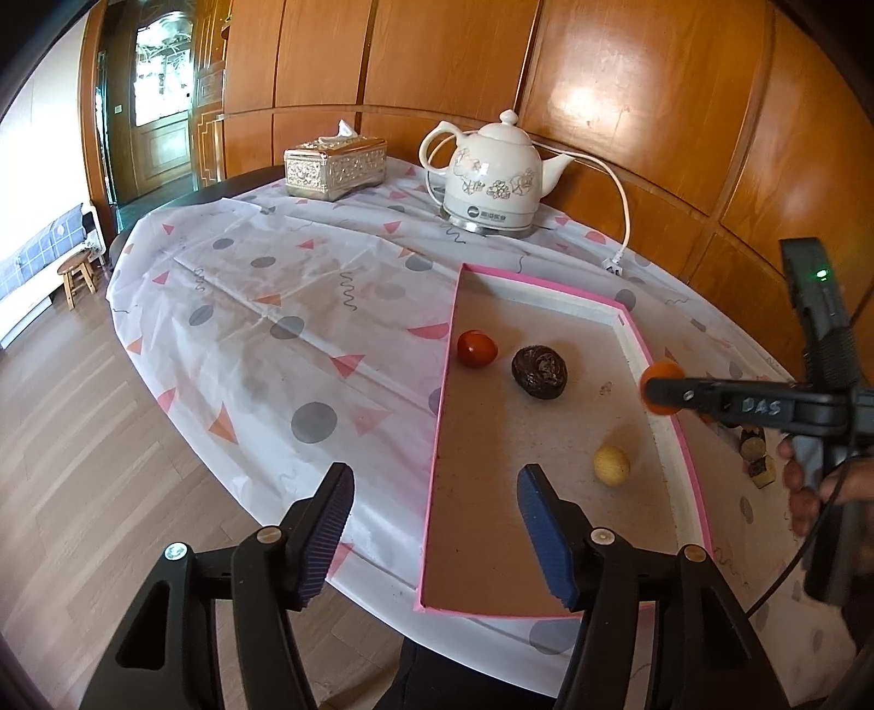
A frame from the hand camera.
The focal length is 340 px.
**Question:** Considering only the white kettle and the dark brown fruit seen at 538,368, is the dark brown fruit seen at 538,368 in the background or the foreground? Format: JSON
**Answer:** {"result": "the foreground"}

**Question:** If a depth image from this camera shows near things brighter, would the white kettle appear darker than the small yellow fruit seen at 611,462? Format: JSON
**Answer:** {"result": "yes"}

**Question:** Nudge the red tomato seen at 478,348 a little rightward in the picture: are the small yellow fruit seen at 611,462 and the red tomato seen at 478,348 then further apart or closer together? Format: JSON
**Answer:** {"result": "closer together"}

